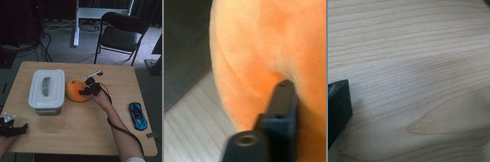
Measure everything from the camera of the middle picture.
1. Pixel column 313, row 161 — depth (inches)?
3.4
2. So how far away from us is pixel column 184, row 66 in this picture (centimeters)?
23.3
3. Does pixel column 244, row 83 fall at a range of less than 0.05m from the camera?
No
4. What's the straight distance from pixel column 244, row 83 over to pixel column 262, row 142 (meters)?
0.037
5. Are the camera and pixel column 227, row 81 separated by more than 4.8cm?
Yes
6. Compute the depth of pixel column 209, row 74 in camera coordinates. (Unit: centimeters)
22.0
